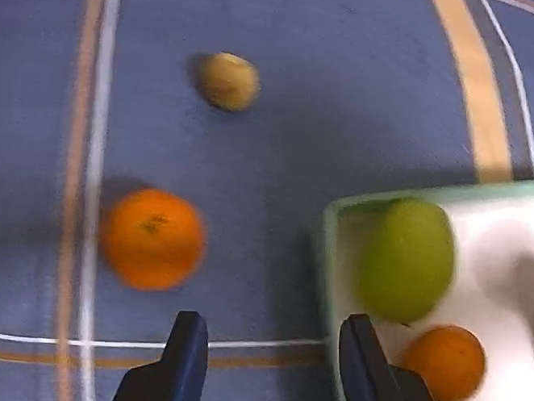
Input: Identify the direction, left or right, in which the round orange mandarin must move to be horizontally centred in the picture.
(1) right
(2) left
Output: (1)
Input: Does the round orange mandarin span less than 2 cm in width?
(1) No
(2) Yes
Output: (1)
